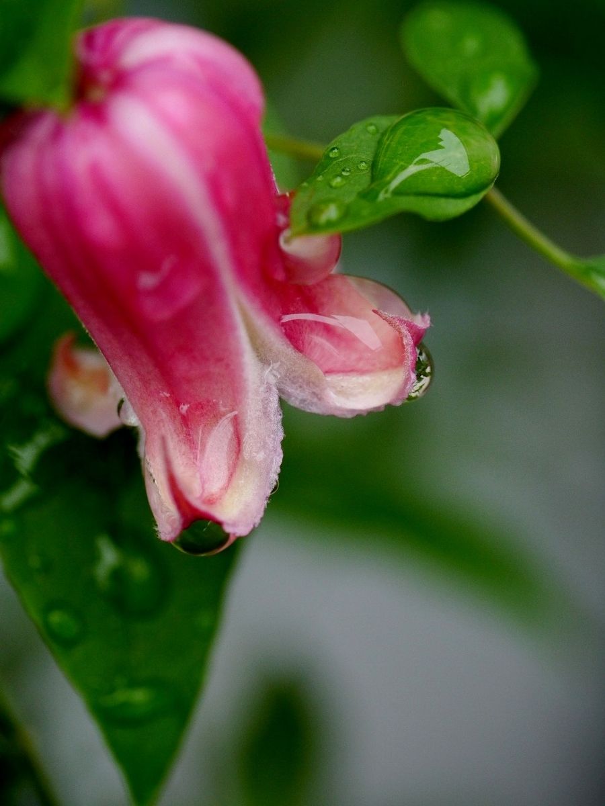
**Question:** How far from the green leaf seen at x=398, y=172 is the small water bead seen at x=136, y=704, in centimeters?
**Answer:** 4.0cm.

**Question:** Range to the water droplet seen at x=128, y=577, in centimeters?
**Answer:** 9.6cm.

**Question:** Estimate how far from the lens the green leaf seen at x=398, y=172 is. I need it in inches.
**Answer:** 3.1in.

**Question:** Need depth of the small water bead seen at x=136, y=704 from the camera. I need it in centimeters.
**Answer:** 9.4cm.

